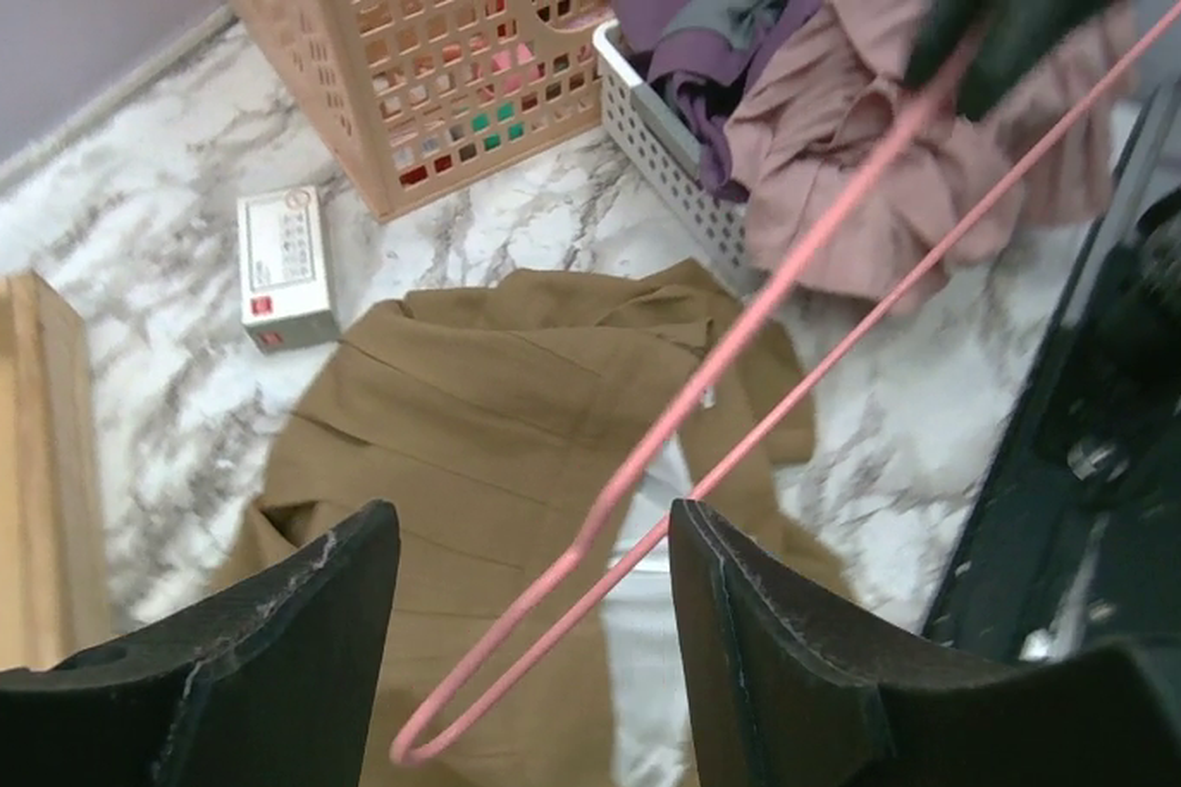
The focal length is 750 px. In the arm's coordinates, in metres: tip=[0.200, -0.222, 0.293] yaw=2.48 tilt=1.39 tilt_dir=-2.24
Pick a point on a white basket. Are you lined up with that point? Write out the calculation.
White basket: at (649, 133)
Where the gripper would land, going straight down: (551, 679)
Gap right in the picture ≈ 0.066 m
Gap up in the picture ≈ 0.377 m
Picture right, in the arm's axes = (cos(yaw), sin(yaw)) = (cos(2.48), sin(2.48)) = (-0.789, 0.614)
Picture up, in the arm's axes = (-sin(yaw), cos(yaw)) = (-0.614, -0.789)
Move = gap right * picture right + gap up * picture up = 0.066 * (-0.789, 0.614) + 0.377 * (-0.614, -0.789) = (-0.284, -0.257) m
New position = tip + move = (0.200, -0.222) + (-0.284, -0.257) = (-0.084, -0.479) m
Length of the move = sqrt((-0.284)^2 + (-0.257)^2) = 0.383 m
Lined up (within 0.02 m)? 0.383 >= 0.02, so no
